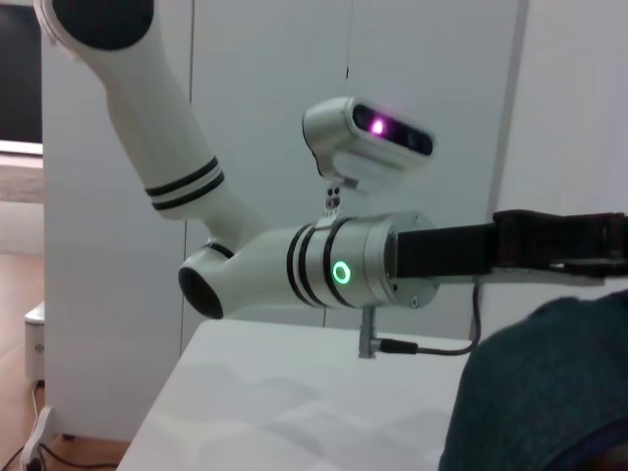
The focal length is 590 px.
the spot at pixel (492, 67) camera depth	1.3 m
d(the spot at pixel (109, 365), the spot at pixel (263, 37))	0.9 m
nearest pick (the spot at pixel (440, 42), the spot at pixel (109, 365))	The spot at pixel (440, 42)
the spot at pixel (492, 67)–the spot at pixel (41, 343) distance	1.5 m
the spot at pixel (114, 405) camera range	1.6 m
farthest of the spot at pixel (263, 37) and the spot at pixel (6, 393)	The spot at pixel (6, 393)
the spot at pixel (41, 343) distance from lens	1.8 m
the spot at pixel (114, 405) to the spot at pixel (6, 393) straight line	0.5 m
